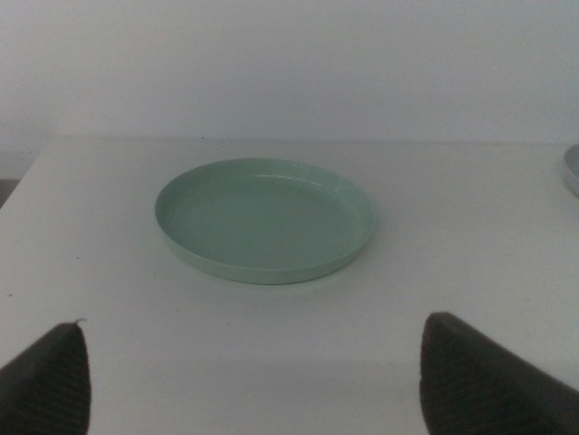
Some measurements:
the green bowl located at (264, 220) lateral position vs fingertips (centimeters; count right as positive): 2.1
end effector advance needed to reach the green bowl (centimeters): 34.5
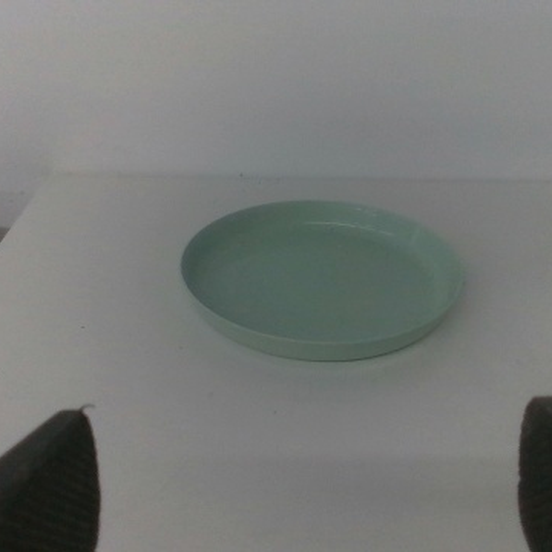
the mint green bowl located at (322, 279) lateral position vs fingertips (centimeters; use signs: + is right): 2.2
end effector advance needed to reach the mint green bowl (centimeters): 34.4
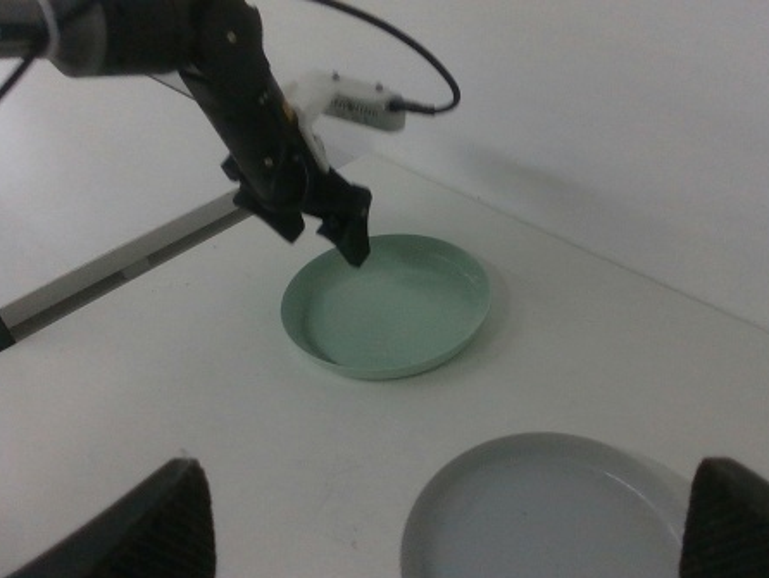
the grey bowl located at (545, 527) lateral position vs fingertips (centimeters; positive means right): 8.2
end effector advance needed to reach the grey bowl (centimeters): 33.2
